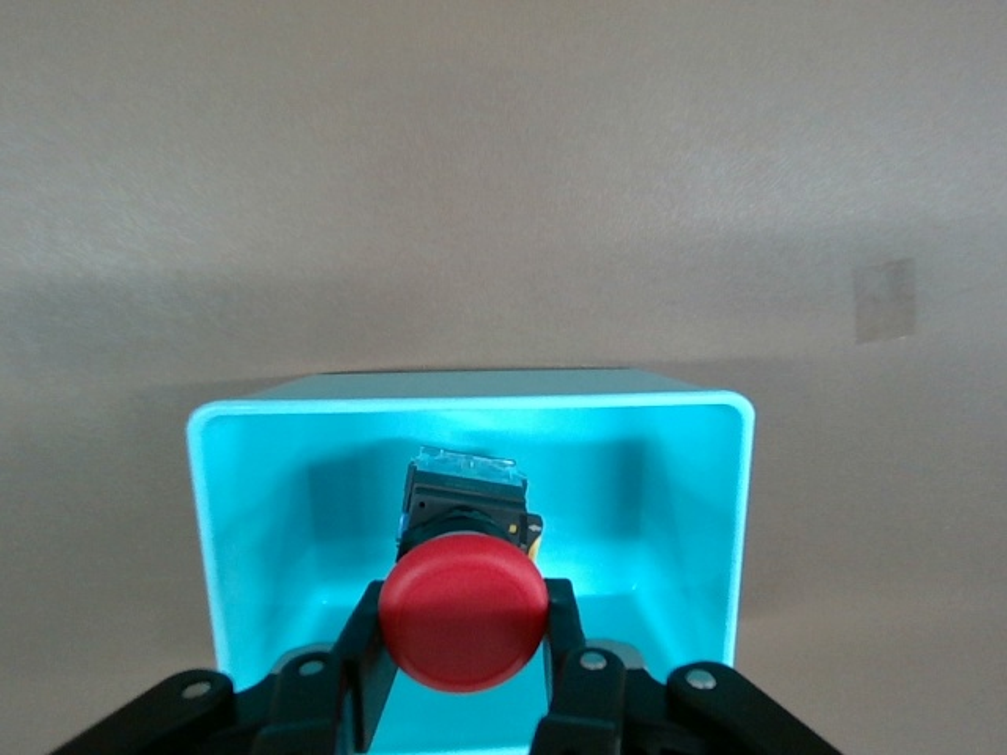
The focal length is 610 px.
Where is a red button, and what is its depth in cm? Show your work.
Position in the image: (463, 609)
Opposite edges: (379, 612), (546, 612)
Size in pixels = 546 − 379 = 167 px
True size ≈ 3.7 cm
Depth = focal length × true size ÷ size in pixels = 610 × 3.7 ÷ 167 = 13.5 cm
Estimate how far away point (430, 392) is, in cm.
16.4
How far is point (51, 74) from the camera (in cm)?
19.1
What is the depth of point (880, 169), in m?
0.22
